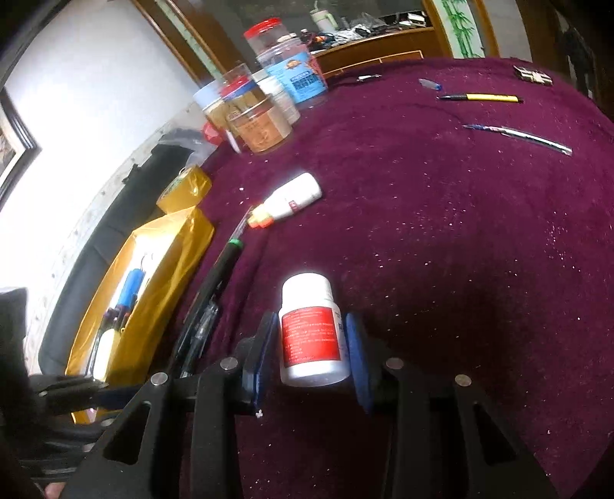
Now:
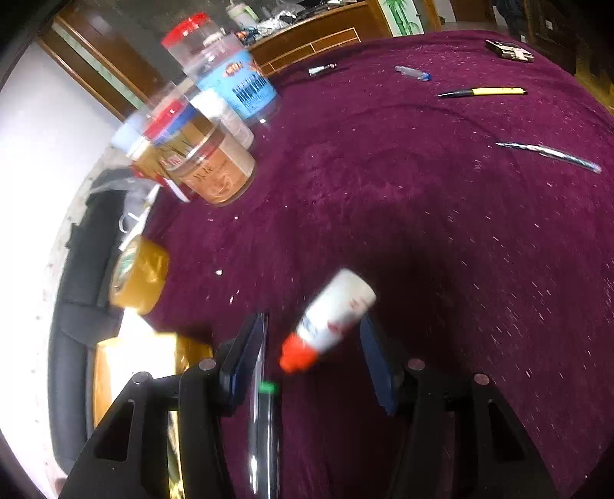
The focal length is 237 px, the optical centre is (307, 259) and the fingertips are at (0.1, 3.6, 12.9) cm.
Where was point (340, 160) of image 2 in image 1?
[344, 132]
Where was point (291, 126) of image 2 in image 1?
[327, 112]
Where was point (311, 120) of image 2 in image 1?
[342, 109]
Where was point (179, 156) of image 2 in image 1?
[238, 111]
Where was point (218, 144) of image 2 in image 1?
[267, 109]
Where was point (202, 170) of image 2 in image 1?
[251, 124]
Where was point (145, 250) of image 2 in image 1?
[196, 173]
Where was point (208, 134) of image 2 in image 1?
[261, 101]
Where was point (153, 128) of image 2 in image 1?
[225, 90]
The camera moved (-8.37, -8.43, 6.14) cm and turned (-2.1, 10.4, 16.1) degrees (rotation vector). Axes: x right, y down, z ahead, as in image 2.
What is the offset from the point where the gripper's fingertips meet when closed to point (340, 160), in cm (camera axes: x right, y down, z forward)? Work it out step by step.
In image 1: (344, 132)
Lens distortion: large, but it has little effect on this depth
Corrected for the turn = (344, 132) rotated by (2.1, -10.4, -16.1) degrees = (263, 121)
Disparity in x = 263 - 340 = -77 px
Pixels from centre = 263 - 307 = -44 px
Depth = (focal length * move right - pixels from centre * move ahead) / disparity = (237 * (-8.37) - (-44) * 6.14) / (-77) = (-1983.69 - (-270.16)) / (-77) = -1713.53 / (-77) = 22.3 cm
Right of the camera ≈ 3.3 cm
Down from the camera ≈ -9.9 cm
From the fingertips = (right, down, depth) - fingertips = (3.3, -9.9, 22.3) - (0.1, 3.6, 12.9) = (3.2, -13.5, 9.4) cm
If I closed now, would that point be between the fingertips? no
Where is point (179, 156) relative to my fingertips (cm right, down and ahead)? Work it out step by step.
In image 1: (238, 111)
Lens distortion: too large to triangulate
Depth ≈ 20.5 cm
Right of the camera ≈ -13.5 cm
Down from the camera ≈ -10.9 cm
From the fingertips = (right, down, depth) - fingertips = (-13.5, -10.9, 20.5) - (0.1, 3.6, 12.9) = (-13.6, -14.5, 7.6) cm
If I closed now, would that point be between the fingertips? no
